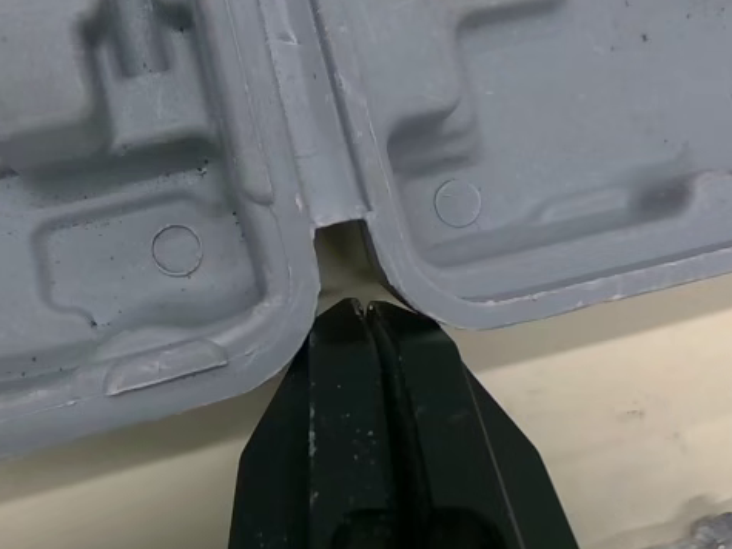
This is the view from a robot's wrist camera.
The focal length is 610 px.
checking depth order, the spot at pixel x=493, y=127 or the spot at pixel x=281, y=350 nearer the camera?
spot at pixel x=281, y=350

what is distance between the spot at pixel x=271, y=188 and the spot at pixel x=281, y=350
In cm, please. Digits only.
2.1

More than 5 centimetres between the camera and the spot at pixel x=51, y=500? Answer yes or no.
yes

Depth estimate for the spot at pixel x=271, y=188, please. In cm, please. Digits only.
7.7

Need depth of the spot at pixel x=16, y=352 from the camera. In cm, please. Digits only.
8.3

Distance, the spot at pixel x=168, y=253 to the spot at pixel x=626, y=284, in cm? Digits only.
6.7

For this image, determine the depth of the spot at pixel x=626, y=284. In cm, please. Digits only.
9.1

